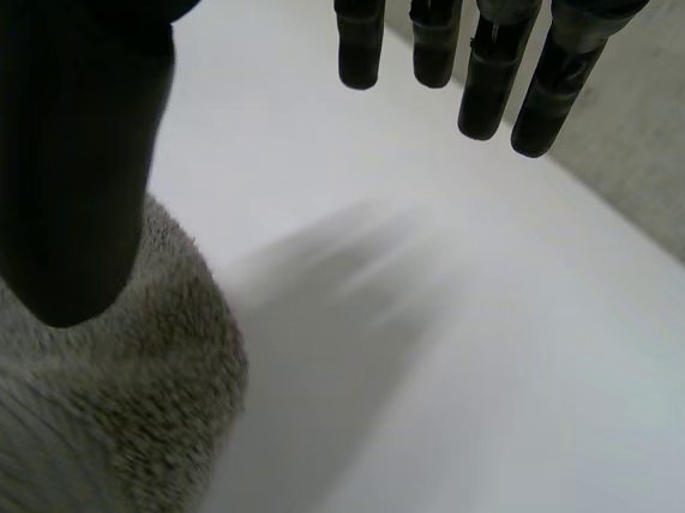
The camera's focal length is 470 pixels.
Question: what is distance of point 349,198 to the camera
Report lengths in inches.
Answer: 14.5 in

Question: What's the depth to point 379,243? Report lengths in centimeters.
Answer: 35.7 cm

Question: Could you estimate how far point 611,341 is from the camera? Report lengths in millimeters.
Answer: 385 mm

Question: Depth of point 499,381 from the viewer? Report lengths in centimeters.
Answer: 32.6 cm

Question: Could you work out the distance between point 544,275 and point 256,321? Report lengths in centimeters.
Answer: 25.5 cm

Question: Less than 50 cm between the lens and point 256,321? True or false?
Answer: true

